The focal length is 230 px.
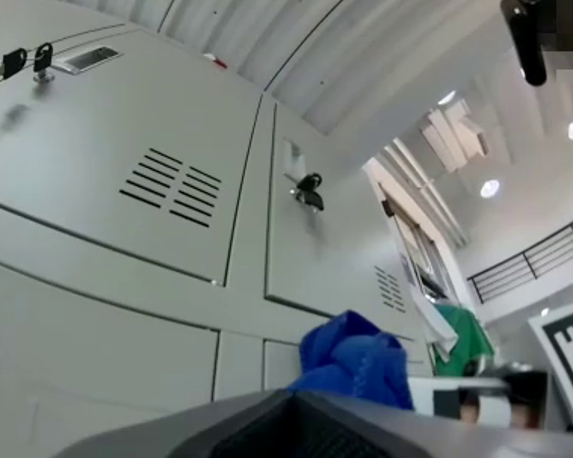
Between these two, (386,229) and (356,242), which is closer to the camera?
(356,242)

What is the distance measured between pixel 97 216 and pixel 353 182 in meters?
0.429

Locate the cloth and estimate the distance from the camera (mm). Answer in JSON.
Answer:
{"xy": [351, 349], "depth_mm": 109}

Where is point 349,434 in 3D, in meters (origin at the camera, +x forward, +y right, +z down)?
(0.054, 0.022, 0.066)

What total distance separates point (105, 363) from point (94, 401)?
1.8 centimetres

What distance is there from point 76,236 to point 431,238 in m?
6.334

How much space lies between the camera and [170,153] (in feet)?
0.595

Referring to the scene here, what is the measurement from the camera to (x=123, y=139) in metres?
0.158

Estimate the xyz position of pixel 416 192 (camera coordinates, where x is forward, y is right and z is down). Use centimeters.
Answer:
(455.2, 273.5, -84.8)

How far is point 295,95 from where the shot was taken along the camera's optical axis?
1403 millimetres

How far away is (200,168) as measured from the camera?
19.4cm

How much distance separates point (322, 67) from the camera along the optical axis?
127.7 cm

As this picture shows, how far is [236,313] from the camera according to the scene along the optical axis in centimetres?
13.5

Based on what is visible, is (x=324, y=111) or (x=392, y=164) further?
(x=392, y=164)

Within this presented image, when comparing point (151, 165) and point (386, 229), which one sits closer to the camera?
point (151, 165)

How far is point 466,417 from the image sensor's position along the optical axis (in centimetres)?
7.0

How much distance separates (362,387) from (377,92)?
1571 millimetres

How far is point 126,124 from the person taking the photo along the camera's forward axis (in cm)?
16.9
